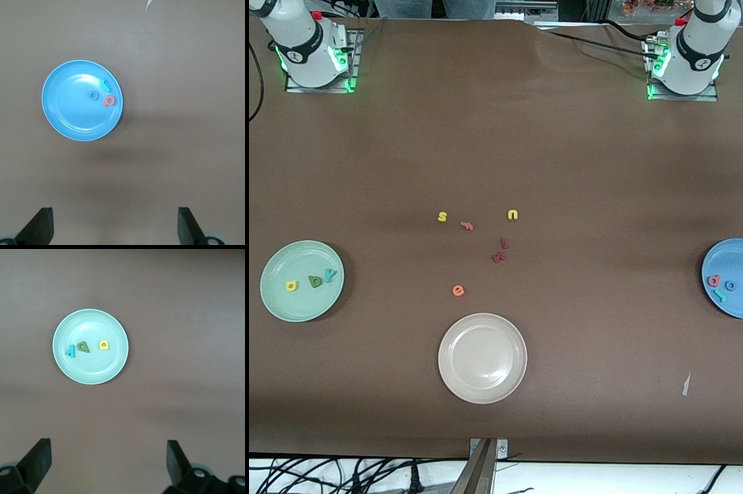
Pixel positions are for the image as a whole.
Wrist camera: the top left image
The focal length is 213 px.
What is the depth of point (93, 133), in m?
0.55
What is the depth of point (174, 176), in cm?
59.3
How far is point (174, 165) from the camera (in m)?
0.58
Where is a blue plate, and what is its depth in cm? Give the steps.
Location: (70, 110)
Edges: (52, 70), (111, 129)
Apparent size = sqrt((111 - 52)**2 + (129 - 70)**2) = 83 px
Real size ~ 19.9 cm
Depth = focal length * real size / apparent size = 213 * 19.9 / 83 = 51.1 cm
